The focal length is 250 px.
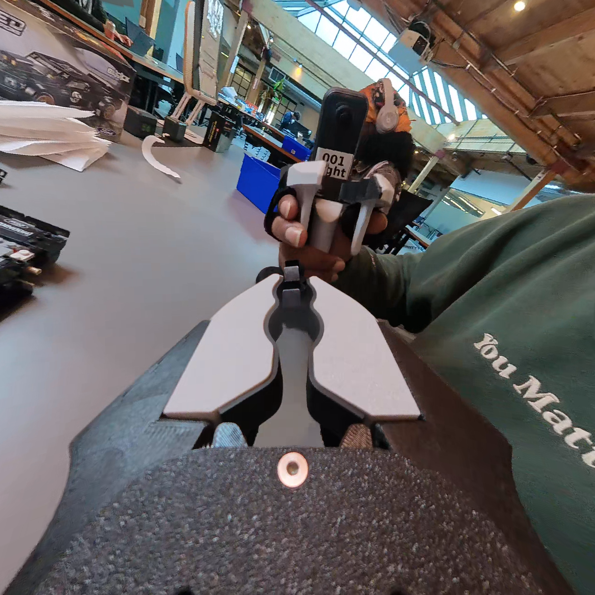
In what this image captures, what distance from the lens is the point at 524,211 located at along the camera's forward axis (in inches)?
11.72

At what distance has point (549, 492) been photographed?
165mm

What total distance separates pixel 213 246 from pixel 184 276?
11.0cm

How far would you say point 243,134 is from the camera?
13.410 ft

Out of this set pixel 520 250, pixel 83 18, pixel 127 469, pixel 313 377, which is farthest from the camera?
pixel 83 18

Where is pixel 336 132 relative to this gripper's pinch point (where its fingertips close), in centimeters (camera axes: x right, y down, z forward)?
(4.0, -15.5, 10.5)

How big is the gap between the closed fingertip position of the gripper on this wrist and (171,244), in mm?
270

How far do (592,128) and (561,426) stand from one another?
624.3 cm

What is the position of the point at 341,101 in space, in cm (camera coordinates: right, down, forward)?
(4.1, -18.3, 23.3)

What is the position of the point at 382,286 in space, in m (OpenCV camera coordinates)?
(0.129, -0.017, 0.376)

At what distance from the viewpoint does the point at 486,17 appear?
336.3cm

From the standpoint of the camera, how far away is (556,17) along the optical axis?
2894mm

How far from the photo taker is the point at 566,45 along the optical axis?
9.927 feet

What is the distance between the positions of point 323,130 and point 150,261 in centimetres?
23.9

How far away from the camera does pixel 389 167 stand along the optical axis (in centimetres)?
85.3

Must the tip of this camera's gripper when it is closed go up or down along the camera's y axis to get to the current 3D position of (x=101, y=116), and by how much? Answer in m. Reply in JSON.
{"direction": "up", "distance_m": 0.335}

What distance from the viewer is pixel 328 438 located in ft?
0.74

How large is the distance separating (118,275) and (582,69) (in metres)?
5.63

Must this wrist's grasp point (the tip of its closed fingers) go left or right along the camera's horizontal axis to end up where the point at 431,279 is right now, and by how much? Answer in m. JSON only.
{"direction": "right", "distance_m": 0.193}

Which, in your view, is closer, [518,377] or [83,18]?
[518,377]

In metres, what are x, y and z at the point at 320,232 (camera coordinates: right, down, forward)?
(0.022, -0.062, 0.239)

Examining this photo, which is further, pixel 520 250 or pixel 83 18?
pixel 83 18

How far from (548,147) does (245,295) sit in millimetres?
6537

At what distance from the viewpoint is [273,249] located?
51.4 centimetres

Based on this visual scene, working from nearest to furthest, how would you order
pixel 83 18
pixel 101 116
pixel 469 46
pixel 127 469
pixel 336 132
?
1. pixel 127 469
2. pixel 336 132
3. pixel 101 116
4. pixel 83 18
5. pixel 469 46

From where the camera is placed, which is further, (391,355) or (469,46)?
(469,46)

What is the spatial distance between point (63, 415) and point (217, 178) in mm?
721
